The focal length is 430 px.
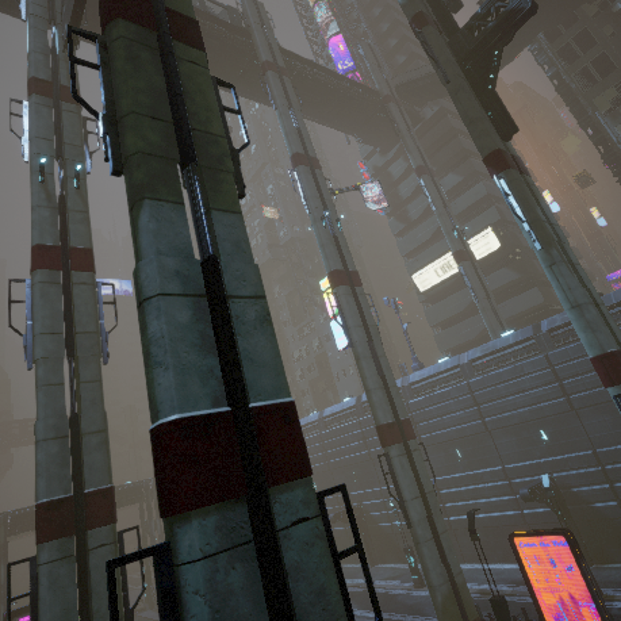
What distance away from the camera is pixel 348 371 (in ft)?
205

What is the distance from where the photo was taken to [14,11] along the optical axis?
1048 inches

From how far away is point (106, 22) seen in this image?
26.6 ft

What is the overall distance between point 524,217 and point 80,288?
57.3ft

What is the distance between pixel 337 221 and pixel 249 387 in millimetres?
22631

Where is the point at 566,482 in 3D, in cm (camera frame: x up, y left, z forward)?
(-1047, -1564, 2856)

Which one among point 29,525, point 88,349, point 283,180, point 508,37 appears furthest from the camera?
point 283,180

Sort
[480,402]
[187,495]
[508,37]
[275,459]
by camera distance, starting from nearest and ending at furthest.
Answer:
[187,495], [275,459], [508,37], [480,402]

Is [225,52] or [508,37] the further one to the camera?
[225,52]

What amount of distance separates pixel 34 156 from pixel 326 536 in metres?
18.6

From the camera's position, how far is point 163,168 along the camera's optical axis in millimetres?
7234

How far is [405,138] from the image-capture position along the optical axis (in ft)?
133

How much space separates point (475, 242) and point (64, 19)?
38.5 metres

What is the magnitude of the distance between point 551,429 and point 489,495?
6.81 metres

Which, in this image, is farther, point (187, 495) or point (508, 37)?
point (508, 37)

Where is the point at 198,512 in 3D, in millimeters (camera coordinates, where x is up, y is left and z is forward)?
(-2410, 1374, 5315)

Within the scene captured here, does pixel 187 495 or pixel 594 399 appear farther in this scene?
pixel 594 399

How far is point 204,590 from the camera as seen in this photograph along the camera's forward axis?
5029 mm

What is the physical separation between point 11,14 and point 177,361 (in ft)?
117

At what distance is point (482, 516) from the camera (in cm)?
3270

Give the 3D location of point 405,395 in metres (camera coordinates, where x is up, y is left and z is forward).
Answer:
(-7.13, -7.93, 38.15)

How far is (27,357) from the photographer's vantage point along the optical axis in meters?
14.3

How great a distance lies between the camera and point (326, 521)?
6.70 metres
